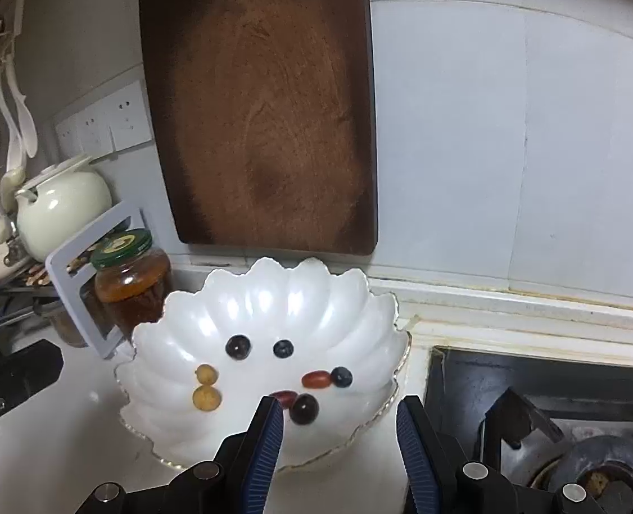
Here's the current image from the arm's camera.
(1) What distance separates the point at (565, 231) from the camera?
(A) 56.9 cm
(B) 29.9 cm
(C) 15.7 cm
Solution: B
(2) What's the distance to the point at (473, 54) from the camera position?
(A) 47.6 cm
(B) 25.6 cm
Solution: B
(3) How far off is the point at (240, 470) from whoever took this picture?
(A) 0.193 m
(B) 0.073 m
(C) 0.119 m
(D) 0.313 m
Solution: B
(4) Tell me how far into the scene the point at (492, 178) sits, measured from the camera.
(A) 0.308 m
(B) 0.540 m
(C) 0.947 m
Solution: A
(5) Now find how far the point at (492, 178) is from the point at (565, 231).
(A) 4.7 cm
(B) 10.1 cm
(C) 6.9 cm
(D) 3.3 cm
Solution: B
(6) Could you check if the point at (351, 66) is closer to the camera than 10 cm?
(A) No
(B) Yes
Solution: A
